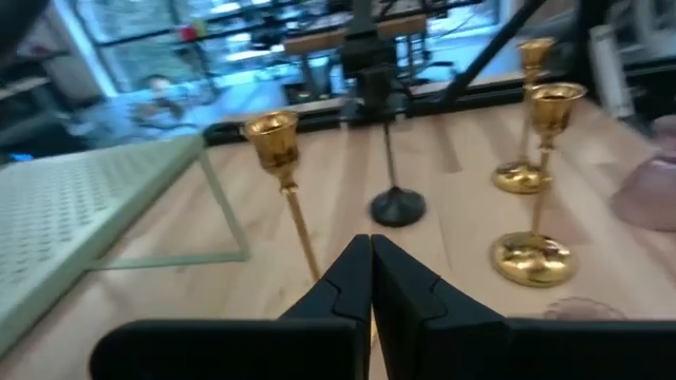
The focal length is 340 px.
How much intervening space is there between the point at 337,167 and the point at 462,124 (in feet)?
0.79

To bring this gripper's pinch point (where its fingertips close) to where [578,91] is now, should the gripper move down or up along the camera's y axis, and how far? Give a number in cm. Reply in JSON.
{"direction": "up", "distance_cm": 8.9}

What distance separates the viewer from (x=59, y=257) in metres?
0.20

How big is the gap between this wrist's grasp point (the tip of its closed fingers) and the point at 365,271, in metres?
0.03

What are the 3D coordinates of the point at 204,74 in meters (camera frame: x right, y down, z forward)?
(-1.817, -1.600, 4.549)

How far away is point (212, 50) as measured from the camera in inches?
172.71

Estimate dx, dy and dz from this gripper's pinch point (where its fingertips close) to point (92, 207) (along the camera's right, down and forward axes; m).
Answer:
(-0.189, -0.009, 0.135)

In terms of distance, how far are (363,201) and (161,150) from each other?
251 mm

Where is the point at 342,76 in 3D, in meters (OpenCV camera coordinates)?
(0.005, -0.214, 0.622)

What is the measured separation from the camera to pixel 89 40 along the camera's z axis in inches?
170.86

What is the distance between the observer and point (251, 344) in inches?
1.38

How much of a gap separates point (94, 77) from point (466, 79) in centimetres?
536.2

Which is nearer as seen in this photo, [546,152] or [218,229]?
[546,152]

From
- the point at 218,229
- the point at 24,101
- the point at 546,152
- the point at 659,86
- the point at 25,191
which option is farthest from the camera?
the point at 24,101

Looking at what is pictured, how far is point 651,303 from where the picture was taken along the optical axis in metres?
0.26

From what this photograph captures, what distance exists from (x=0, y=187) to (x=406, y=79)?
0.64m

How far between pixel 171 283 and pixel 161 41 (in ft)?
16.18

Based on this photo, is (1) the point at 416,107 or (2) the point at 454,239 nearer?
(2) the point at 454,239

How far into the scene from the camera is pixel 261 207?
0.50 m

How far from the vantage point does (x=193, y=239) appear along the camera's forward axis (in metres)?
0.47

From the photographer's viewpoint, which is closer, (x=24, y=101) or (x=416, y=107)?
(x=416, y=107)

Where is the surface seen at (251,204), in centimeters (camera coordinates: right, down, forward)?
(-13.2, 1.5, 51.2)

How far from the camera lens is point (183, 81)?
4.60 metres

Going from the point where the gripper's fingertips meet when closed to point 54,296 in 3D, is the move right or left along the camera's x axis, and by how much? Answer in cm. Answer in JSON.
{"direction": "left", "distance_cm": 16.5}

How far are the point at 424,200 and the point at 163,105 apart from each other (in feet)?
14.85

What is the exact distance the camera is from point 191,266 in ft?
1.36

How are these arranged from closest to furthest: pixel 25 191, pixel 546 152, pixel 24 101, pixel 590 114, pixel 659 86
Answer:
pixel 546 152 → pixel 25 191 → pixel 590 114 → pixel 659 86 → pixel 24 101
